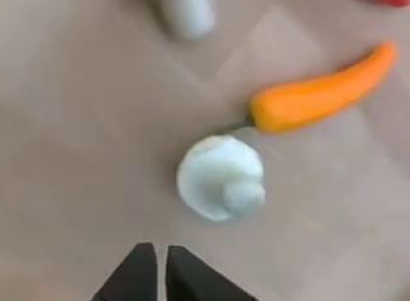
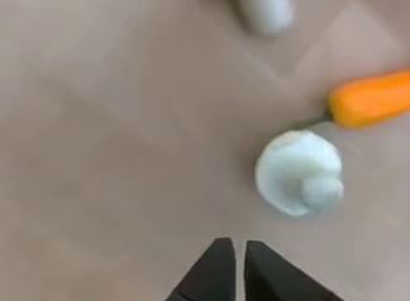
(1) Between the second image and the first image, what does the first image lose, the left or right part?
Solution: left
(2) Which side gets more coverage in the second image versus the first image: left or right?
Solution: left
